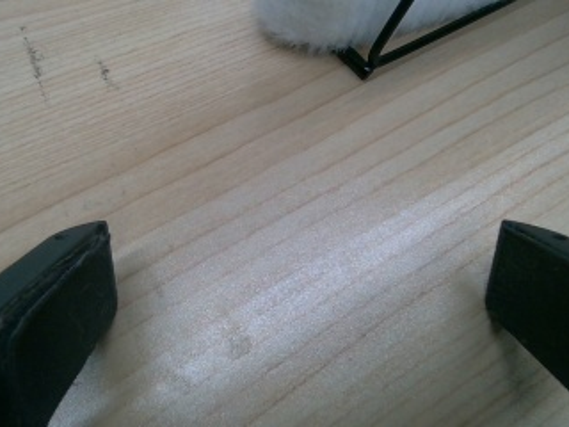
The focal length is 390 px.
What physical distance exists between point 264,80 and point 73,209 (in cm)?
7.4

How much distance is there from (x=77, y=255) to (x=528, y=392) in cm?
10.4

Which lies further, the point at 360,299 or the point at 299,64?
the point at 299,64

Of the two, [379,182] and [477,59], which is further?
[477,59]

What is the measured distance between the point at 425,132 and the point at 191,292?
87 millimetres

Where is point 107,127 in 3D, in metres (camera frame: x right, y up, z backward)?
(-0.057, 0.028, -0.121)

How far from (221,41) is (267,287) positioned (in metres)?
0.092

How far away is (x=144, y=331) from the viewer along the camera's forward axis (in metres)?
0.095

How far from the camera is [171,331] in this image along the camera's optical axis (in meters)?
0.095

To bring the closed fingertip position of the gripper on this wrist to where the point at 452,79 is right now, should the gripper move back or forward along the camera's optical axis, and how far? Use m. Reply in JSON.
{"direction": "forward", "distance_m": 0.021}

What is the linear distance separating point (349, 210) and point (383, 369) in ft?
0.139

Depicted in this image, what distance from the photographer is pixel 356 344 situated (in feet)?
0.315

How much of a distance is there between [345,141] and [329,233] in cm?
3.2

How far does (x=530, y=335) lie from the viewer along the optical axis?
8.1 centimetres

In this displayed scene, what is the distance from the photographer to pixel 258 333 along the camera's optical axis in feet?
0.315

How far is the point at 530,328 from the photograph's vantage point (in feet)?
0.265

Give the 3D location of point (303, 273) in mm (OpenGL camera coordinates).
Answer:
(5, -16, -103)

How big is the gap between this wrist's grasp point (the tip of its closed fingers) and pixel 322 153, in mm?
28

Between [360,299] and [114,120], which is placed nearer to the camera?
[360,299]

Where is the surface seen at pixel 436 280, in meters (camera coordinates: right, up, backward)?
(0.040, -0.018, -0.104)

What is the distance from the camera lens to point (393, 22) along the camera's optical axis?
0.391ft

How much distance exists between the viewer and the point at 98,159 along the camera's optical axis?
4.55 inches

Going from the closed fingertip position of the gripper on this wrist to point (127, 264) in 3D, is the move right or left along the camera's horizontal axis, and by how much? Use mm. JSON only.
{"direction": "left", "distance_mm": 44}

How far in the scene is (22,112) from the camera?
122 mm

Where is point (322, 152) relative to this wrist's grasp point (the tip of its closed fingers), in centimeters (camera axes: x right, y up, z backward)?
(1.0, 2.6, -0.6)
